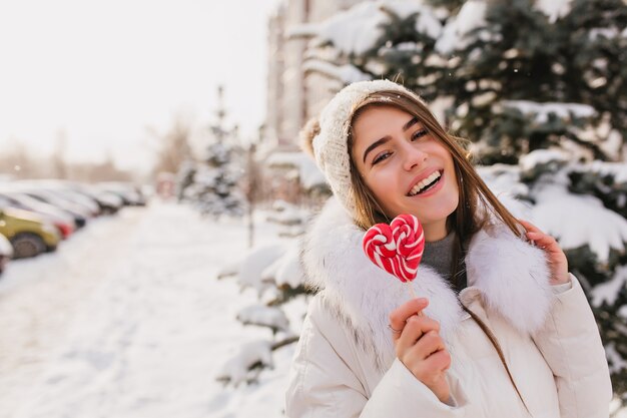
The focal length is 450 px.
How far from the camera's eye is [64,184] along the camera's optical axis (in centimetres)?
2602

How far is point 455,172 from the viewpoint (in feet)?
5.04

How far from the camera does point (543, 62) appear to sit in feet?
10.8

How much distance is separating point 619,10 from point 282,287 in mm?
2760

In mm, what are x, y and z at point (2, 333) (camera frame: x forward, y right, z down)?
(5906, -4070, 1625)

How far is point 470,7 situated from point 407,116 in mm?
1934

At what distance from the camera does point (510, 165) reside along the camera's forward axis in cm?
305

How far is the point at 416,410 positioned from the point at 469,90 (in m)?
3.02

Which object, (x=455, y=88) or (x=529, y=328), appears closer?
(x=529, y=328)

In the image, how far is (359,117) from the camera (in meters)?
1.45

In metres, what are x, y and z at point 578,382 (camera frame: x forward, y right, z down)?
(1.43, 0.84, 0.55)

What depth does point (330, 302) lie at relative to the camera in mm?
1364

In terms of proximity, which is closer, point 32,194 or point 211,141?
point 32,194

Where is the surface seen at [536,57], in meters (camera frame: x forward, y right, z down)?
(3.20, 1.58, -1.07)

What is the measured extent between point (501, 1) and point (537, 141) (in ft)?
3.05

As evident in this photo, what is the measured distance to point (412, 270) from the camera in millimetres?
1206

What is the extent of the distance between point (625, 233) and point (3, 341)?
654cm

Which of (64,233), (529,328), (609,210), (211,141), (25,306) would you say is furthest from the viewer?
(211,141)

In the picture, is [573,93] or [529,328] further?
[573,93]

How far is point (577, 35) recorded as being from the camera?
288 cm

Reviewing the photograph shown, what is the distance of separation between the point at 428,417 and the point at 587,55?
2709 mm

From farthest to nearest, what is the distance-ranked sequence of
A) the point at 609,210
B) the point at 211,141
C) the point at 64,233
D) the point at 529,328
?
the point at 211,141
the point at 64,233
the point at 609,210
the point at 529,328

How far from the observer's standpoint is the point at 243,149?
14594 millimetres
